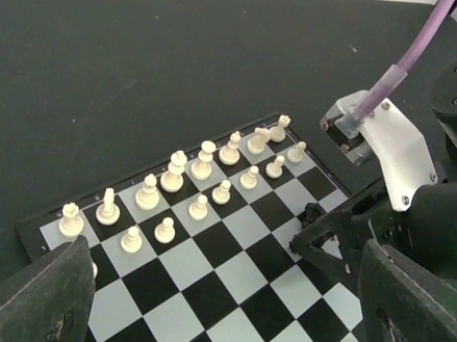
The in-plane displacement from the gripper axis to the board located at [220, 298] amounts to 0.7 centimeters to the left and 17.5 centimeters down.
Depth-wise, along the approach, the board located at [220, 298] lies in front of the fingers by 14.4 centimeters.
